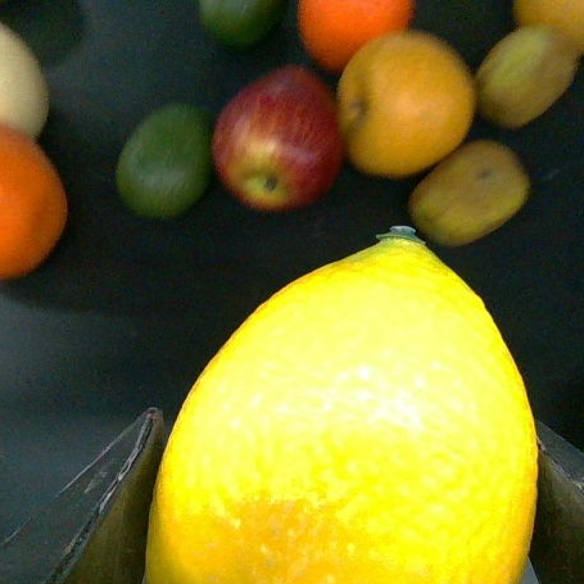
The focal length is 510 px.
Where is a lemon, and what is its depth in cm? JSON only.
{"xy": [351, 437], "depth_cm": 6.8}
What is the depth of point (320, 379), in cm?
7.1
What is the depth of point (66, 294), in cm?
34.7
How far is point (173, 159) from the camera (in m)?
0.329
